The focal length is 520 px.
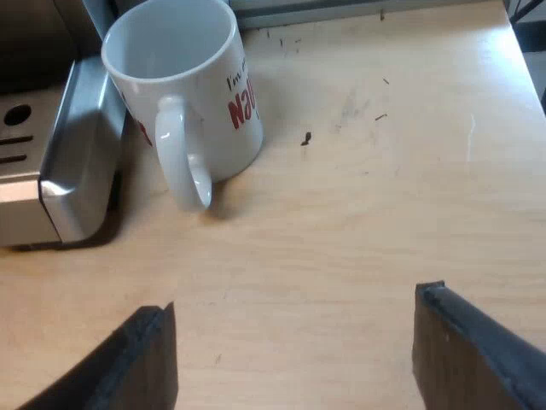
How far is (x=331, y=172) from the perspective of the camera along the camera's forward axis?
351 millimetres

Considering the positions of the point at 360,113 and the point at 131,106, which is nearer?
the point at 131,106

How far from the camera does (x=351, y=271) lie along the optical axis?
1.005 ft

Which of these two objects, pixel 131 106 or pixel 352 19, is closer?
pixel 131 106

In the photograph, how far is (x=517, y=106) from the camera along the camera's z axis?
1.182ft

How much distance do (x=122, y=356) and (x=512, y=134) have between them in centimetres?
32.4

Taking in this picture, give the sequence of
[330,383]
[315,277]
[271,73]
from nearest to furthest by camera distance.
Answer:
1. [330,383]
2. [315,277]
3. [271,73]

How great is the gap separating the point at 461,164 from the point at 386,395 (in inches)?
6.21

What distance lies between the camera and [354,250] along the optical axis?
31.4 cm

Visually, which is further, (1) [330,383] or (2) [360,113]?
(2) [360,113]

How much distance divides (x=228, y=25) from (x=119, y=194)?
140 mm

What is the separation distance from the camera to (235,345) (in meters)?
0.291

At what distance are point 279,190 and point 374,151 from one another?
0.071 m

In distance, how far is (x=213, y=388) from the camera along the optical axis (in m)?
0.279

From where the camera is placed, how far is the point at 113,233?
1.144 feet

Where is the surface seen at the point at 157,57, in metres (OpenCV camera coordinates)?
(-0.081, -0.103, 0.346)

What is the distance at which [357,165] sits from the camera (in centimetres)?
35.1

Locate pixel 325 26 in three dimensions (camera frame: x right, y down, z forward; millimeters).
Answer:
(38, -158, 440)

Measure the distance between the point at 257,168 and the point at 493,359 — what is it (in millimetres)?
290

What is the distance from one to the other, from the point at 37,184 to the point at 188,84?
0.108 meters

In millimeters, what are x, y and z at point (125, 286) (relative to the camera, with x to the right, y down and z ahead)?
(-96, 45, 324)

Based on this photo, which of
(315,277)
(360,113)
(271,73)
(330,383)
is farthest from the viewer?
(271,73)

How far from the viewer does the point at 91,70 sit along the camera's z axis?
36.6cm
